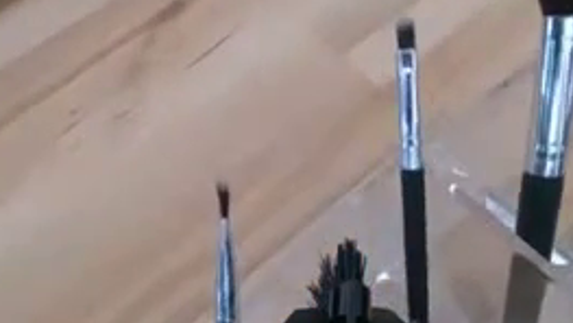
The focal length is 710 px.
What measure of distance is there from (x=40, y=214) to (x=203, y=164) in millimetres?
65

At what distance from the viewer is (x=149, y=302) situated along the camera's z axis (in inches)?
9.92

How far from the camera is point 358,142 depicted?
0.286 meters

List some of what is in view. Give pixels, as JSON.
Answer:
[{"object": "clear holder", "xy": [571, 230]}]

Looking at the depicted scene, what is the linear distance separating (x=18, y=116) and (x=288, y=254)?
0.406 feet

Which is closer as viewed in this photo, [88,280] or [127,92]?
[88,280]

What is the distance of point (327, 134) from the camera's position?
287 millimetres

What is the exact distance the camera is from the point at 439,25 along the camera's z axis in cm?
31.4

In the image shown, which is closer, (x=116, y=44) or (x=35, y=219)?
(x=35, y=219)

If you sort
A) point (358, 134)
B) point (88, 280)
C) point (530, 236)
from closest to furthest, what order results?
point (530, 236)
point (88, 280)
point (358, 134)

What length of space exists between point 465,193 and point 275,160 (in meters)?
0.075

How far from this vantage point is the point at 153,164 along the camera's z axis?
0.279m

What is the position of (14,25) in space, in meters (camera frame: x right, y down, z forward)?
(-0.117, -0.058, 0.309)

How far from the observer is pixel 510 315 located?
0.252 metres

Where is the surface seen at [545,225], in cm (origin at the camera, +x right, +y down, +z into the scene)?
(7.6, 1.9, 20.7)

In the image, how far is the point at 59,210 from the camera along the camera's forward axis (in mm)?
268

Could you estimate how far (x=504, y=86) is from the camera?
300mm

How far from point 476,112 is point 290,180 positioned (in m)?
0.083
